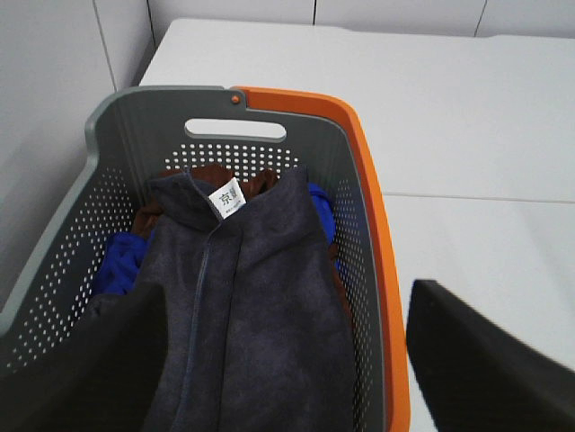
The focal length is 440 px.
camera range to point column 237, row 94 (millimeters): 484
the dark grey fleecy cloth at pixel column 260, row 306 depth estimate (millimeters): 424
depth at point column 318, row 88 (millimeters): 872
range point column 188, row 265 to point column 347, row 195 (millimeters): 174
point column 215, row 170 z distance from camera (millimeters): 535
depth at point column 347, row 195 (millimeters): 449
